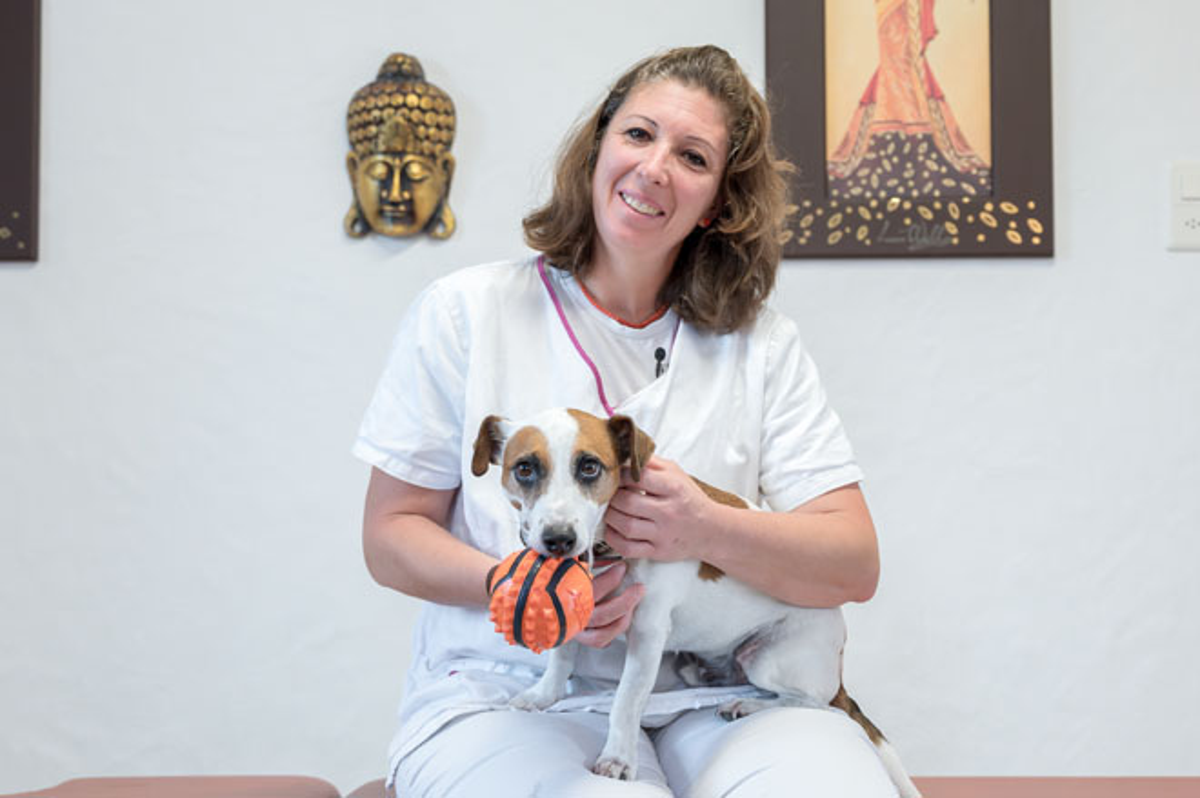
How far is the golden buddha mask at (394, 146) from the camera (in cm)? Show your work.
Endpoints: (401, 52), (399, 239)
True size ≈ 35.6 cm
Size in pixels = √((401 − 399)² + (239 − 52)²) = 187 px
Focal length ≈ 1020 px
Depth = focal length × true size / size in pixels = 1020 × 35.6 / 187 = 194.2 cm
